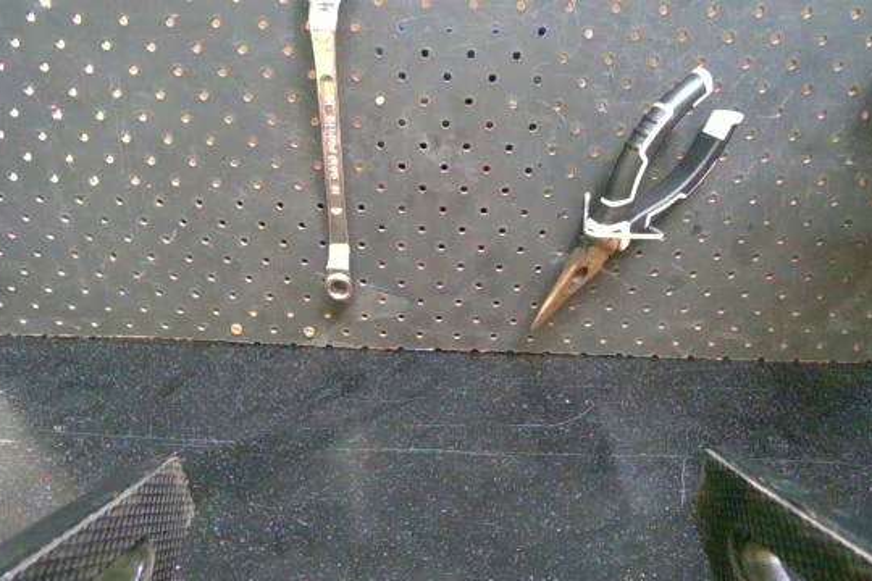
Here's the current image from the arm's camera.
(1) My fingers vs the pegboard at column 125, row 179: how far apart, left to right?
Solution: 20.4 centimetres left.
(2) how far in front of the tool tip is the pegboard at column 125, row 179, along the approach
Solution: 25.6 centimetres.
